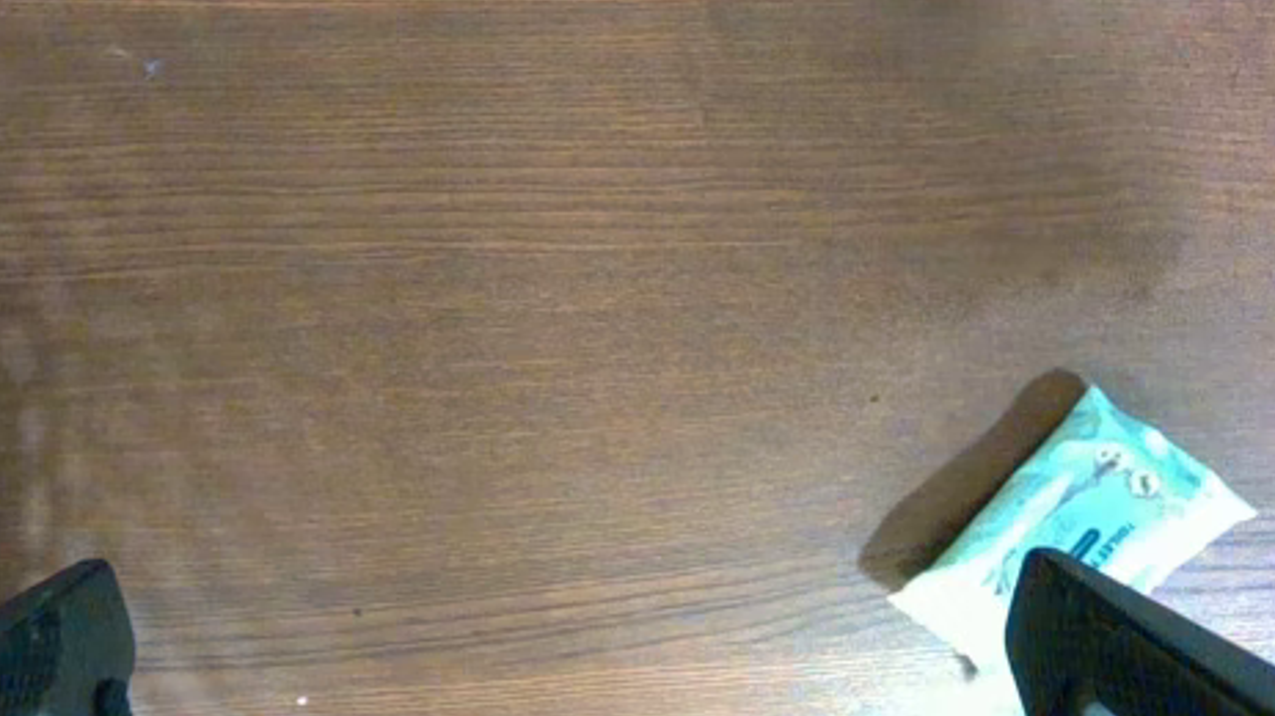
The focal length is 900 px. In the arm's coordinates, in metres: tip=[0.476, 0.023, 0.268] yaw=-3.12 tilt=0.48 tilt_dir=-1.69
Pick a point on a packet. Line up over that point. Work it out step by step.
Packet: pixel (1113, 499)
Spot straight below the gripper: (521, 382)
Gap right in the image: about 0.249 m
Gap up in the image: about -0.047 m
Image right, in the arm's axes = (cos(yaw), sin(yaw)) = (cos(-3.12), sin(-3.12)) = (-1.000, -0.022)
Image up, in the arm's axes = (-sin(yaw), cos(yaw)) = (0.022, -1.000)
Move = gap right * image right + gap up * image up = 0.249 * (-1.000, -0.022) + (-0.047) * (0.022, -1.000) = (-0.250, 0.042) m
Goal = tip + move = (0.476, 0.023) + (-0.250, 0.042) = (0.226, 0.065) m
Distance to move = sqrt((-0.250)^2 + 0.042^2) = 0.254 m
Lined up before the move (within 0.02 m)? 0.254 >= 0.02, so no
